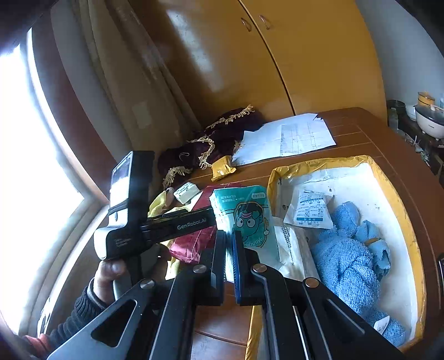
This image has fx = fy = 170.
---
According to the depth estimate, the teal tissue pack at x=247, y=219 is 121 mm from the camera.
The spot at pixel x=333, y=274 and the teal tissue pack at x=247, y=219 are 101 mm apart.
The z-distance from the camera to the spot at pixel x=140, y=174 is 157 mm.
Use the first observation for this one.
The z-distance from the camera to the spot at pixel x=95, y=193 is 428 mm.
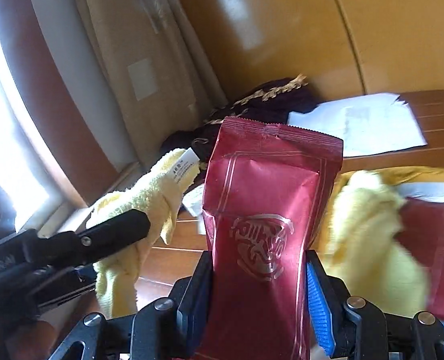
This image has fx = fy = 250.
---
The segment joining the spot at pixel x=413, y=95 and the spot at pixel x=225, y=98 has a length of 538 mm.
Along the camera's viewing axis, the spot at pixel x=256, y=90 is 616 mm out.
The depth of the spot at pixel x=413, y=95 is 442 mm.
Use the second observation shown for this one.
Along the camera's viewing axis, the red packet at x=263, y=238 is 102 mm out.
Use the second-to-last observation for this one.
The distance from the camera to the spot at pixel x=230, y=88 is 589 mm.
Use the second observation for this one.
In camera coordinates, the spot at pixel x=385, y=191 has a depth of 211 mm.
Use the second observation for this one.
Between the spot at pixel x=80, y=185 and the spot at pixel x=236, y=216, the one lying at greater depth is the spot at pixel x=80, y=185.
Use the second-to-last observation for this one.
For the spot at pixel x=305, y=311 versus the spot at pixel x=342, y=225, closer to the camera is the spot at pixel x=305, y=311.
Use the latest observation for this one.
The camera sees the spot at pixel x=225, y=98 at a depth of 737 mm.
